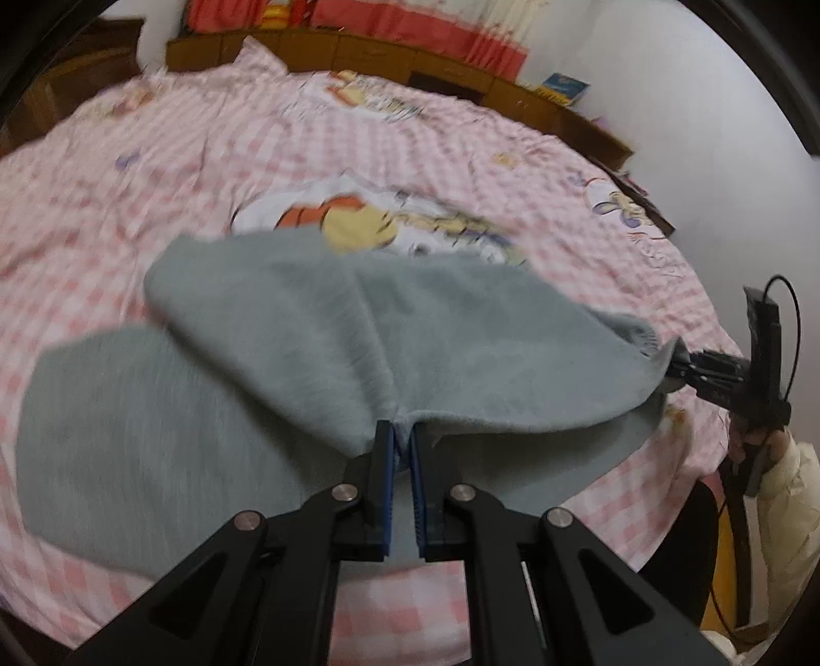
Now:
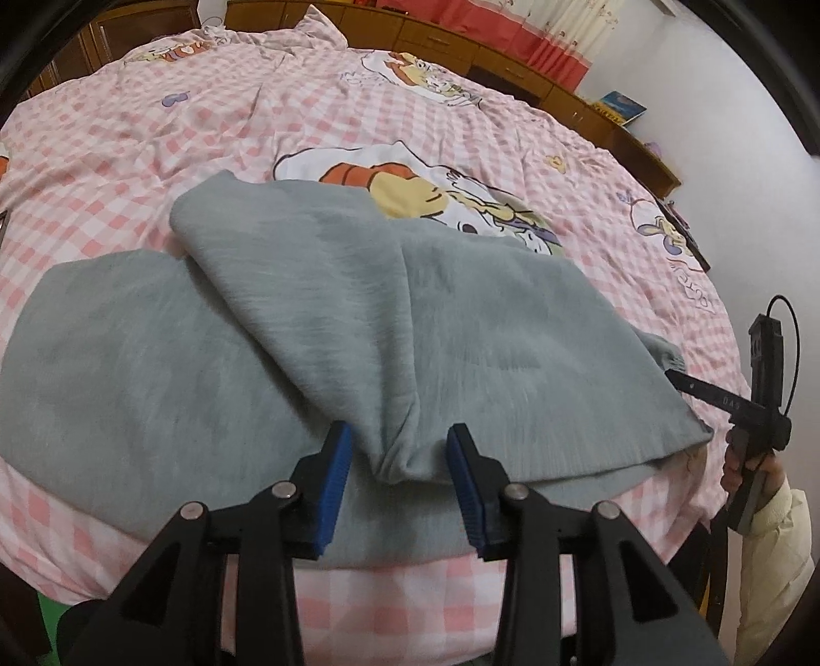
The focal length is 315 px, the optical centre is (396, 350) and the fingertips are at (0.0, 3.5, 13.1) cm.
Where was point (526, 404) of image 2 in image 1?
[500, 402]
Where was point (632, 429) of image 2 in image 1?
[609, 409]
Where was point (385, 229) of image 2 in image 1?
[342, 267]
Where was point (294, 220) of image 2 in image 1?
[257, 273]
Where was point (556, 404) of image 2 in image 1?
[529, 397]
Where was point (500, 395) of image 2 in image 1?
[475, 397]
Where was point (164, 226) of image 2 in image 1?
[140, 296]
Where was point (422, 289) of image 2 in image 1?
[384, 315]
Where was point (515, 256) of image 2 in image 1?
[468, 269]
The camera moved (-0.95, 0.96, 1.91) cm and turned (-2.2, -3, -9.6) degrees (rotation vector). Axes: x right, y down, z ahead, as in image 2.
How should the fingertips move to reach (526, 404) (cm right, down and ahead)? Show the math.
Same point in image 1: (500, 402)
Lens distortion: too large to triangulate
Depth by eye ~ 16.2 cm
Right of the camera ~ 7.2 cm
Down from the camera ~ 3.0 cm
From the fingertips = (right, down, depth) - fingertips = (7.2, 3.0, 16.2) - (0.0, 3.5, 13.1) = (7.2, -0.5, 3.1) cm
Is that point where the fingertips would close? no
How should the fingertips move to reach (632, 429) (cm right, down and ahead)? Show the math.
Same point in image 1: (609, 409)
Lens distortion: too large to triangulate
Depth by eye ~ 19.1 cm
Right of the camera ~ 18.6 cm
Down from the camera ~ 6.2 cm
From the fingertips = (right, down, depth) - fingertips = (18.6, 6.2, 19.1) - (0.0, 3.5, 13.1) = (18.6, 2.7, 6.0) cm
Is that point where the fingertips would close? no
